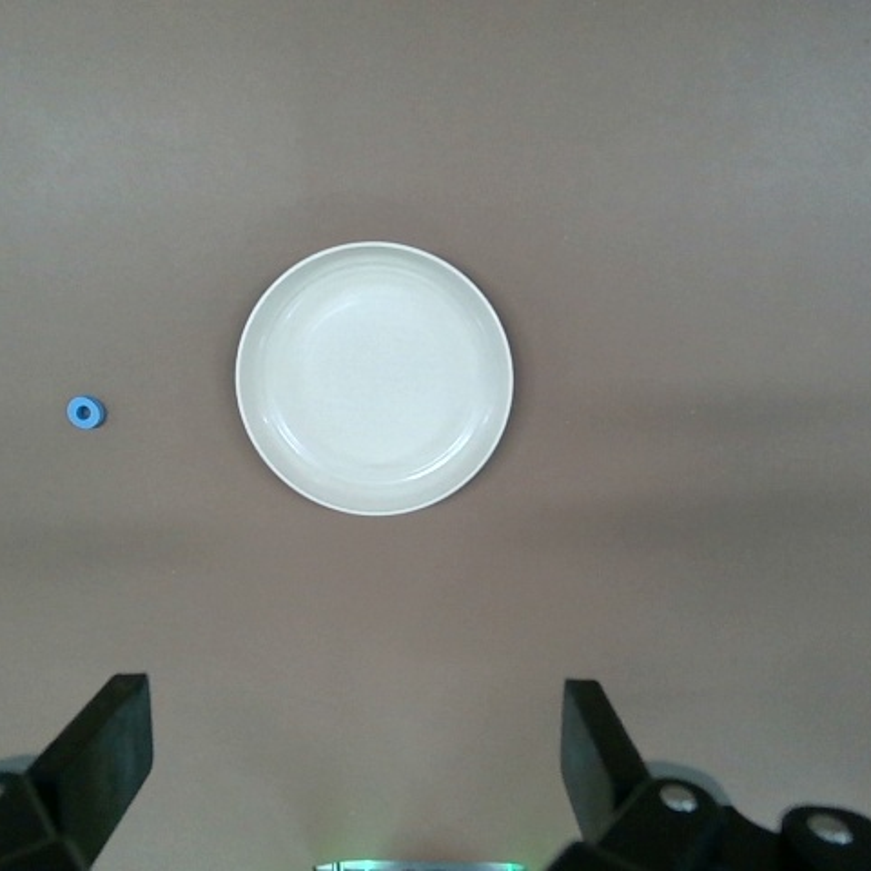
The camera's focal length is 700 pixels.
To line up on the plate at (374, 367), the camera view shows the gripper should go up.
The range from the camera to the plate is 51.9 cm.
